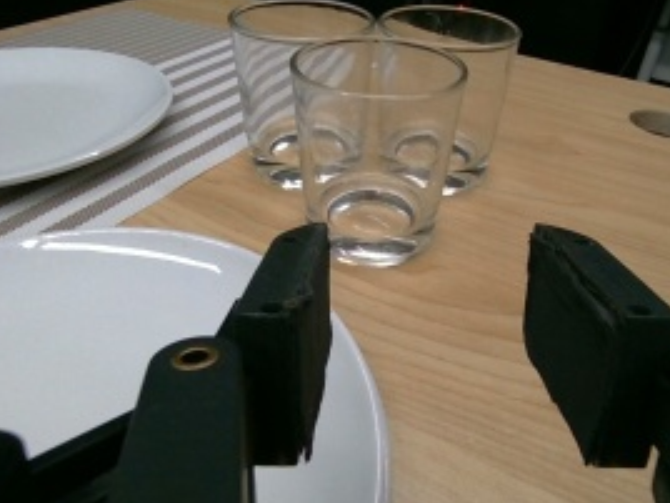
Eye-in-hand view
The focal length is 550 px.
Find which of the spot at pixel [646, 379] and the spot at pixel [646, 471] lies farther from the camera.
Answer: the spot at pixel [646, 471]
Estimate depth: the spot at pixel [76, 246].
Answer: 22.6 cm
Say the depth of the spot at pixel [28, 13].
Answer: 124.4 cm
